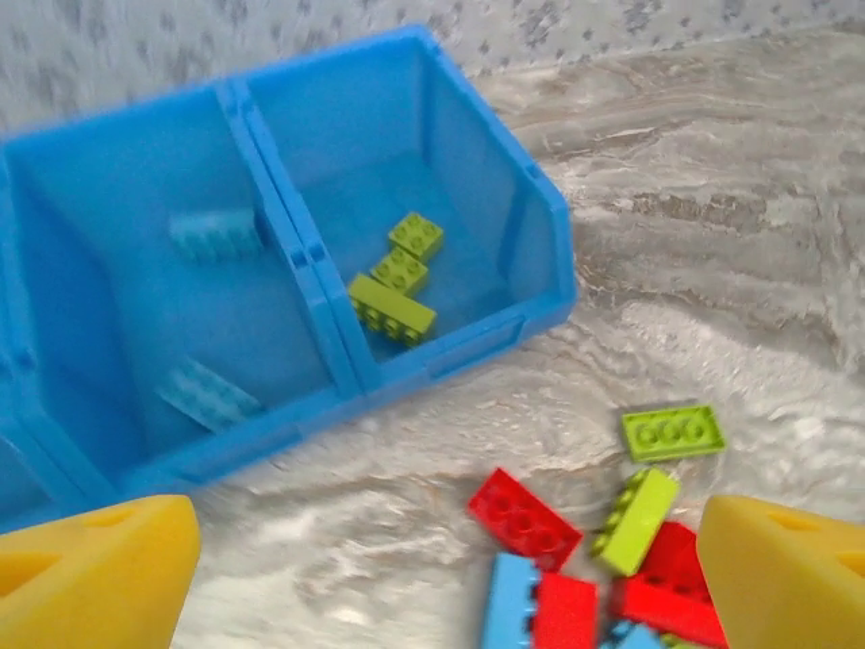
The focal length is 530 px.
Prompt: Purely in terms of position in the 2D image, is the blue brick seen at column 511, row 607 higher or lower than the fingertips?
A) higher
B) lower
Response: B

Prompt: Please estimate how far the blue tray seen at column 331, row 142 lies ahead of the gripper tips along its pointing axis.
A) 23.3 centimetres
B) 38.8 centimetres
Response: B

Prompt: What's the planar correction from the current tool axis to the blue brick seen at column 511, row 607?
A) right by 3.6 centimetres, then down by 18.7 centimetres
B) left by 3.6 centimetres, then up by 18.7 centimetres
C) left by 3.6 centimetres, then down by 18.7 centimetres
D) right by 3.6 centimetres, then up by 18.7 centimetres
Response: A

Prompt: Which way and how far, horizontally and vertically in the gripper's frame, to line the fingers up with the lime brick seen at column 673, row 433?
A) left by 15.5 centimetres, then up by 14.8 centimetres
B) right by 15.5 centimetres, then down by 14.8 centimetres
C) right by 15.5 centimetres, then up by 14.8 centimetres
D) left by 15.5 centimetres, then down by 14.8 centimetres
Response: B

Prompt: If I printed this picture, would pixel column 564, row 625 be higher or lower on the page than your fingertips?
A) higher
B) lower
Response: B

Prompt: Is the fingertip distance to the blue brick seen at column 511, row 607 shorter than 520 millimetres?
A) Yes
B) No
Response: A

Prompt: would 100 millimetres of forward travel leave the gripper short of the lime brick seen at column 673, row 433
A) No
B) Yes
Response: B

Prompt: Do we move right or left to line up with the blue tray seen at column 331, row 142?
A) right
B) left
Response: B

